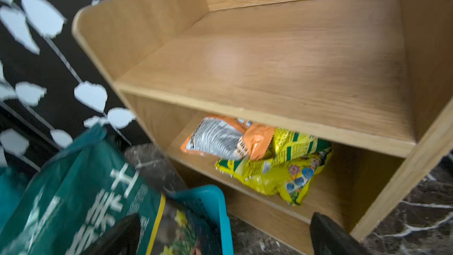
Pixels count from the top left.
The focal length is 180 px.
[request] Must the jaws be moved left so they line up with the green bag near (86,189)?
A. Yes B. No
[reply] A
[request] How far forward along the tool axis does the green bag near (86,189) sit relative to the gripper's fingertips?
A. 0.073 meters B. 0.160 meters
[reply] A
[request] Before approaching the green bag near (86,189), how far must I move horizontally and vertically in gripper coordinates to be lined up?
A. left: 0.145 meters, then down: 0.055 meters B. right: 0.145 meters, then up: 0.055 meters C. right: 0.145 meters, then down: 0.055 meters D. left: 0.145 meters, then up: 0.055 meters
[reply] A
